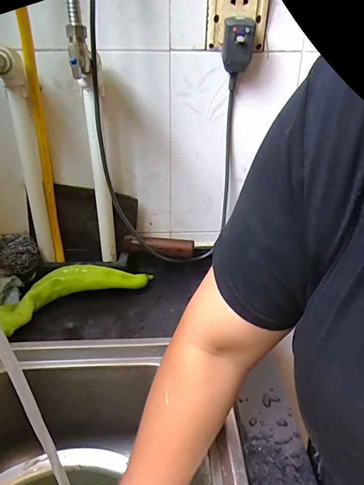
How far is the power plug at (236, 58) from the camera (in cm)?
51.3
